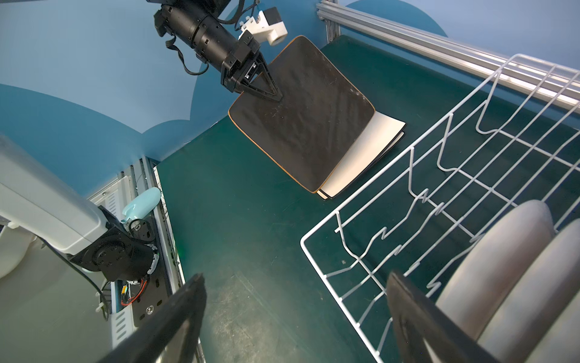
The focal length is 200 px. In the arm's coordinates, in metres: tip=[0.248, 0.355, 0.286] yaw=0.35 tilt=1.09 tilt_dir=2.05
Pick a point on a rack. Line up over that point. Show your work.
Rack: at (397, 236)
Where the gripper would land: (330, 306)
Gap right in the image ~ 0.121 m
Gap up in the image ~ 0.089 m
Image right, in the arm's axes = (cos(yaw), sin(yaw)) = (cos(0.35), sin(0.35)) = (0.939, 0.343)
Image up, in the arm's axes = (-sin(yaw), cos(yaw)) = (-0.343, 0.939)
Move = gap right * image right + gap up * image up = 0.121 * (0.939, 0.343) + 0.089 * (-0.343, 0.939) = (0.083, 0.125) m
New position = tip + move = (0.248, 0.355) + (0.083, 0.125) = (0.331, 0.480) m
Length of the move = sqrt(0.083**2 + 0.125**2) = 0.150 m
Lined up before moving (within 0.02 m)? 0.150 >= 0.02, so no
